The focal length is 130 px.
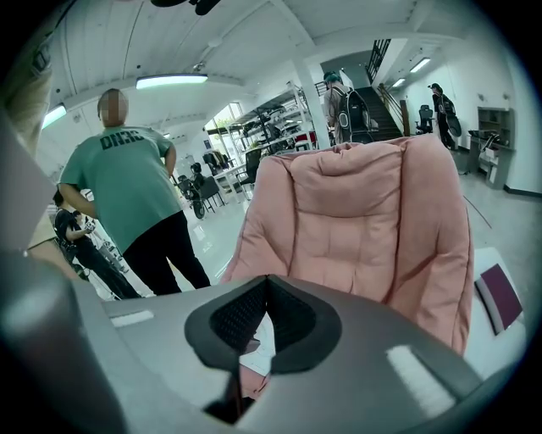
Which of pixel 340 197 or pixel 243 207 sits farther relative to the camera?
pixel 243 207

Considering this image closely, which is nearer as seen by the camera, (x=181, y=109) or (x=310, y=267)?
(x=310, y=267)

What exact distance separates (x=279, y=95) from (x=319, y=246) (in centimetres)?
271.0

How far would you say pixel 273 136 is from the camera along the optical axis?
2400 mm

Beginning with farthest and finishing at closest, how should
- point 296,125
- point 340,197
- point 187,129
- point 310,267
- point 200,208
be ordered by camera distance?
point 187,129 → point 200,208 → point 296,125 → point 310,267 → point 340,197

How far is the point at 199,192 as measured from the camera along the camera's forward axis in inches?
104.46

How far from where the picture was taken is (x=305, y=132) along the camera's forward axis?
2066mm

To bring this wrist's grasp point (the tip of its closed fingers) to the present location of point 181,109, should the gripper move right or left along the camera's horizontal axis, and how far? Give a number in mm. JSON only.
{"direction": "left", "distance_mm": 2358}

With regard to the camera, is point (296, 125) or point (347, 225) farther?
point (296, 125)

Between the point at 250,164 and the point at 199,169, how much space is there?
4.011 ft

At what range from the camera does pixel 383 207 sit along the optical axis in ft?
0.986

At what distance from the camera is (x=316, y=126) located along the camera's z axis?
2.204 metres

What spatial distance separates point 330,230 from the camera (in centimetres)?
40.8

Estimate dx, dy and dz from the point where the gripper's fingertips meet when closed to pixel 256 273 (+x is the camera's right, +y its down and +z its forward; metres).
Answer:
(-0.032, 0.137, 0.270)

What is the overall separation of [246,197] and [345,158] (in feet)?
9.362

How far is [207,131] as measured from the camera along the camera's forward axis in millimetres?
4286

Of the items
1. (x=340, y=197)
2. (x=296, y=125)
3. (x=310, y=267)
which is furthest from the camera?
(x=296, y=125)

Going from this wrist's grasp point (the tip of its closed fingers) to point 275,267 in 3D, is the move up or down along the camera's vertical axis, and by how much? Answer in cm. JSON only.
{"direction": "down", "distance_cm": 13.4}

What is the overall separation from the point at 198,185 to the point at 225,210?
0.853 metres

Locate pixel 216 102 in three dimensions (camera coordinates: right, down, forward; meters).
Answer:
(-1.510, -3.167, 2.888)

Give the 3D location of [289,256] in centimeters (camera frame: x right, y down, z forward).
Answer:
(7.6, 16.3, 45.9)

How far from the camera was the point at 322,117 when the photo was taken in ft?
6.846

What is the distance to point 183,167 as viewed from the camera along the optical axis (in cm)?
413.7

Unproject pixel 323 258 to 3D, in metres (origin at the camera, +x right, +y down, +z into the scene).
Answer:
(0.196, 0.162, 0.421)

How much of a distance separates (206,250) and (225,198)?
1.931 metres

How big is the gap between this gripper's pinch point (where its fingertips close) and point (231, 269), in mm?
327

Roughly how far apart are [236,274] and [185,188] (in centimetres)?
424.1
